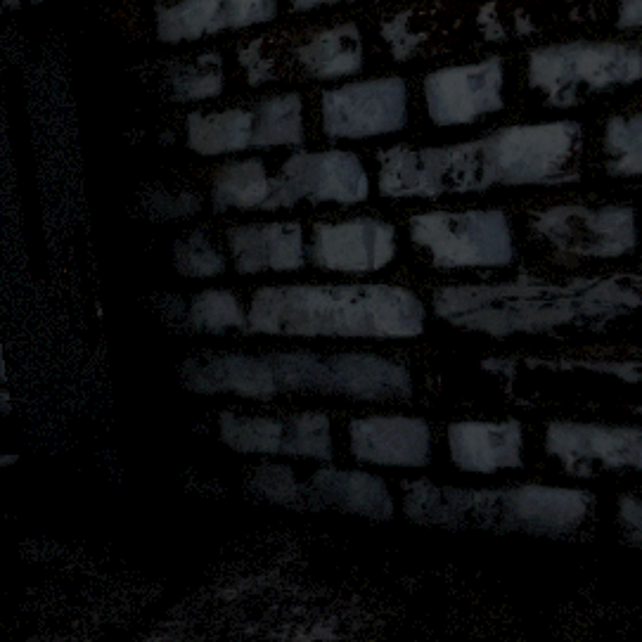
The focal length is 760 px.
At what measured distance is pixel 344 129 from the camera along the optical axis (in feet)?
9.27

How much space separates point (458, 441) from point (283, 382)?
2.52 ft

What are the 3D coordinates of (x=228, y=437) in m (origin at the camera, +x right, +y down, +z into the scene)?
(-0.40, 0.50, 3.36)

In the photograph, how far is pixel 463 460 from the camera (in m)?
2.87

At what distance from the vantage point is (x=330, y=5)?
2752 mm

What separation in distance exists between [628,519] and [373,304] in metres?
1.18

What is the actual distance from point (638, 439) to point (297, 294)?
1370 millimetres

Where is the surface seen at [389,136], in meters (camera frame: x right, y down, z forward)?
(0.26, -0.68, 2.75)

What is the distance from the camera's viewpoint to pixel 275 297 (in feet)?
10.2

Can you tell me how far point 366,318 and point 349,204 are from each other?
17.5 inches

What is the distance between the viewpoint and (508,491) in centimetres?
282

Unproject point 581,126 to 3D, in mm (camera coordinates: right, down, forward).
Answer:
(860, -640, 2446)

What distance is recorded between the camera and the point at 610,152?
242 cm

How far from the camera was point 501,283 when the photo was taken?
8.76 ft

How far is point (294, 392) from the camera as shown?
316 centimetres

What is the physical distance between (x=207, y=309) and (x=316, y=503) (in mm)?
944

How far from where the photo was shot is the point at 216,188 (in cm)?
313
